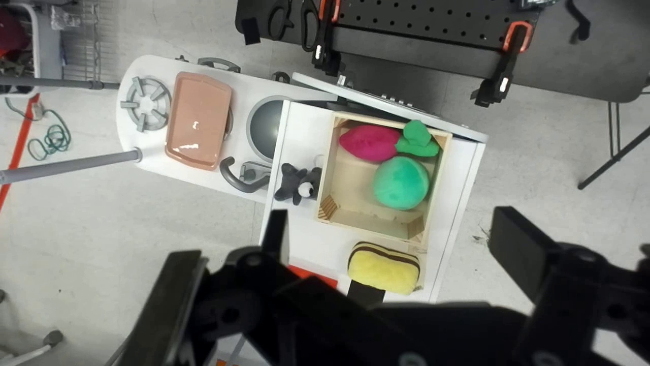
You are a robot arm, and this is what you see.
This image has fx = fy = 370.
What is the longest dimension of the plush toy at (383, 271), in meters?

roughly 0.09 m

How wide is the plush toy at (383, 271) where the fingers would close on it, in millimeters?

roughly 54 mm

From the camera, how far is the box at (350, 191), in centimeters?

roughly 50 cm

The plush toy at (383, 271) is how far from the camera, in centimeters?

roughly 46 cm

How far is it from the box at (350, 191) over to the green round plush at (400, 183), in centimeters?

roughly 10 cm

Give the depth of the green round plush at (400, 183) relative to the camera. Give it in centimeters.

roughly 41 cm

